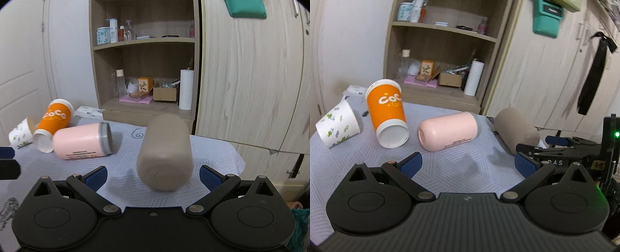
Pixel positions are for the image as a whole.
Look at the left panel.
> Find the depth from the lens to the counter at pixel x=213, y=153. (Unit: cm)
The estimated depth of the counter at pixel x=213, y=153 from the camera is 25.7 centimeters.
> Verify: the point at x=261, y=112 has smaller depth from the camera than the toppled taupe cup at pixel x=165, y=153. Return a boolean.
False
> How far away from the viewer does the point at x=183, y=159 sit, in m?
The depth of the point at x=183, y=159 is 0.155 meters.
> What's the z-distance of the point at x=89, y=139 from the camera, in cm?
The depth of the point at x=89, y=139 is 22.0 centimeters.
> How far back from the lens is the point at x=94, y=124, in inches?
The range from the camera to the point at x=94, y=124 is 9.2 inches.
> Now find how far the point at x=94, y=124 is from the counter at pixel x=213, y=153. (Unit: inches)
The counter at pixel x=213, y=153 and the point at x=94, y=124 sit about 8.8 inches from each other.
